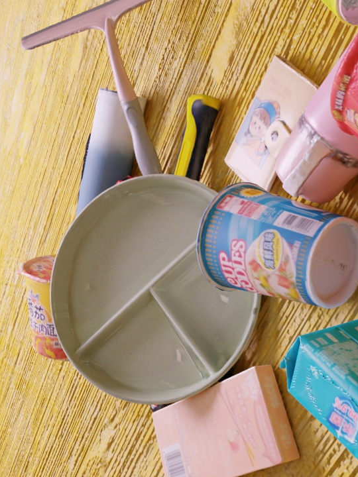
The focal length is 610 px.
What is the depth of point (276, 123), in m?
0.554
